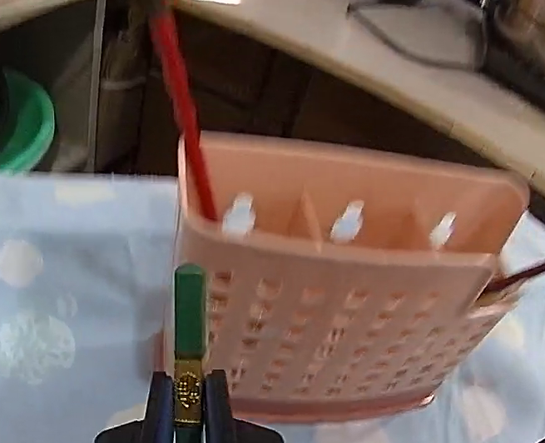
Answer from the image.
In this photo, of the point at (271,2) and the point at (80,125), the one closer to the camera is the point at (271,2).
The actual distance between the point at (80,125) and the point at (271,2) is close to 15 inches.
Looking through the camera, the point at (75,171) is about 33 inches away.
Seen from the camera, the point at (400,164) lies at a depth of 10 inches.
